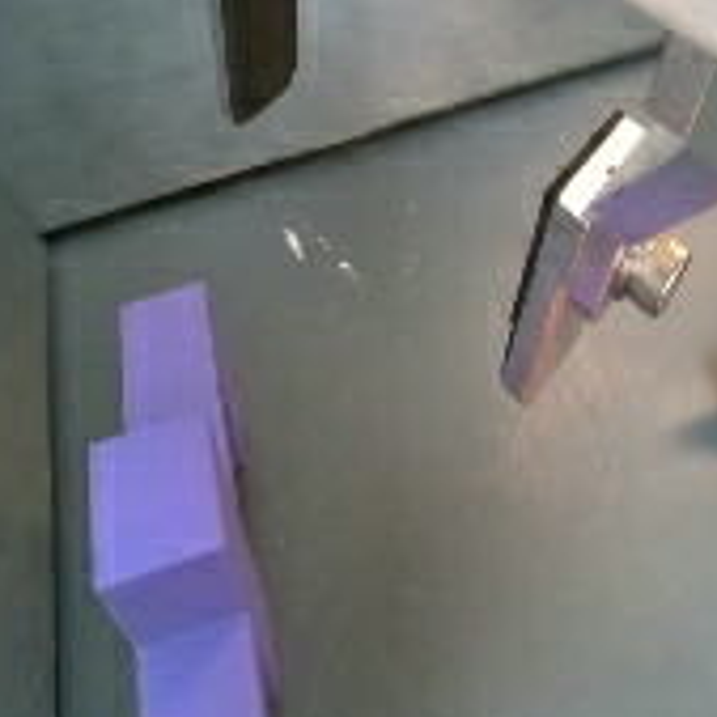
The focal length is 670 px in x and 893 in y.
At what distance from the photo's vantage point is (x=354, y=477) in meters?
0.273

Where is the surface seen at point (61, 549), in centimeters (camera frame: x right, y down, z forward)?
(-11.9, 5.8, 26.4)

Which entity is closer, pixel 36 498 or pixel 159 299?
pixel 159 299

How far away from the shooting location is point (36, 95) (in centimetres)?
32.2

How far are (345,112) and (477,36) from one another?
0.255 feet

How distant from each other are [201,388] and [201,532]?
6.3cm

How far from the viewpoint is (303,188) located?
34.5cm

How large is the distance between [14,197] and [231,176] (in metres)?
0.108

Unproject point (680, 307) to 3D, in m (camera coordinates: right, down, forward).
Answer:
(0.146, -0.017, 0.303)

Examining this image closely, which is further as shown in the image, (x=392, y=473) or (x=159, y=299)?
(x=392, y=473)

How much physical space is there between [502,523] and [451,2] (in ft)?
0.687

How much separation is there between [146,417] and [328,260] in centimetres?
13.5

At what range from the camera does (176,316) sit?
22.6 cm

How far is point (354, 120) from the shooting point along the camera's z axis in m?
0.349

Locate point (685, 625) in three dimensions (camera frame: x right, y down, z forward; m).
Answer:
(0.117, 0.072, 0.242)

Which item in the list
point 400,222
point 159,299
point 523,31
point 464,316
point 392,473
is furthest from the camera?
point 523,31

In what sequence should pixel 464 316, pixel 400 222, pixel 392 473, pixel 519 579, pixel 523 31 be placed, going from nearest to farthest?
1. pixel 519 579
2. pixel 392 473
3. pixel 464 316
4. pixel 400 222
5. pixel 523 31

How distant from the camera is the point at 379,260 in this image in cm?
32.2

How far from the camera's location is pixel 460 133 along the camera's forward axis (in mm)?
359

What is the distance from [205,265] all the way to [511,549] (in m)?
0.175

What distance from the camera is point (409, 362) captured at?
0.971ft

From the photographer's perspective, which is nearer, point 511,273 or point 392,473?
point 392,473

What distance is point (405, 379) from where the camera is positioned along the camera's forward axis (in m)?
0.292
